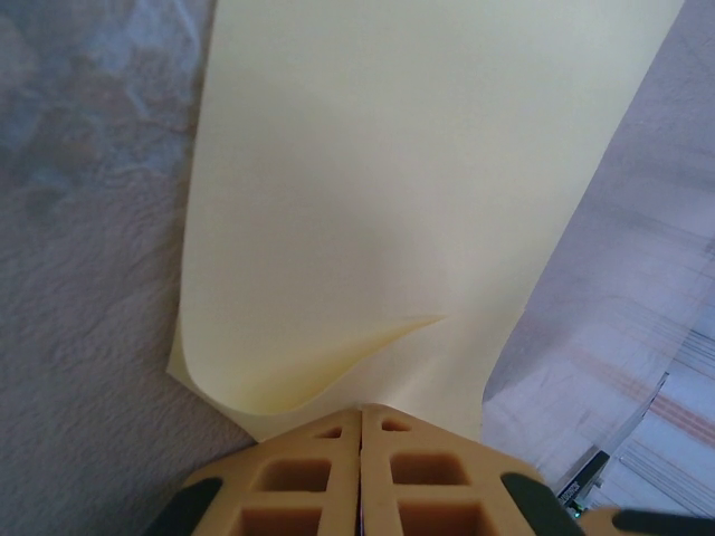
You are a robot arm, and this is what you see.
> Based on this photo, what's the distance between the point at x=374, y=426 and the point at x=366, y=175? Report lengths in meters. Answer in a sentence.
Taking depth into account, the point at x=374, y=426 and the point at x=366, y=175 are 0.045 m apart.
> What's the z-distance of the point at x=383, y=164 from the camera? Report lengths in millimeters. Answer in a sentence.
Measured from the camera, the point at x=383, y=164 is 66 mm away.
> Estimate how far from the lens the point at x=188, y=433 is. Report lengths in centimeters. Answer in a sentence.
Relative to the camera, the point at x=188, y=433 sits at a depth of 6.4 cm.
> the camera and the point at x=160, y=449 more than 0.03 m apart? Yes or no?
yes
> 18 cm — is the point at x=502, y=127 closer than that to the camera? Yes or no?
yes
